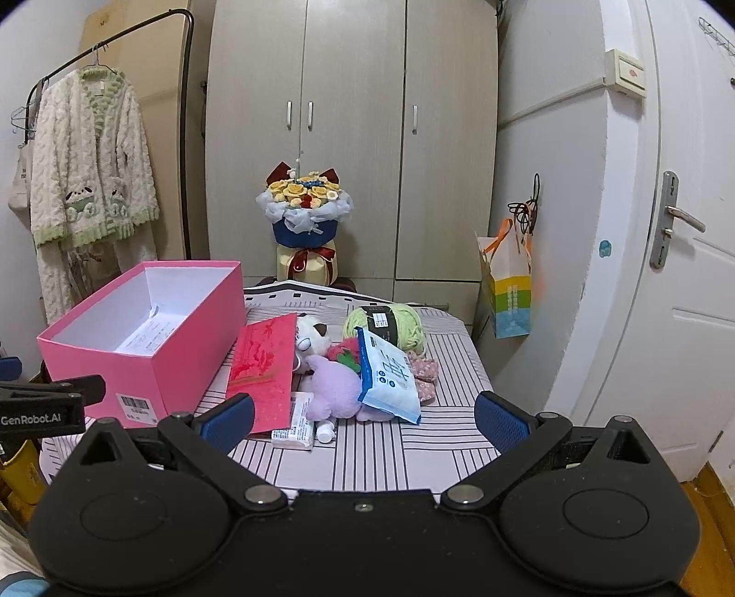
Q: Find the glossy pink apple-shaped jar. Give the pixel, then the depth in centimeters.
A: Not in frame.
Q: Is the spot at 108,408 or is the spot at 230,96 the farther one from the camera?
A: spot at 230,96
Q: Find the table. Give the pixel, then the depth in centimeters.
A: 414,441, 36 centimetres
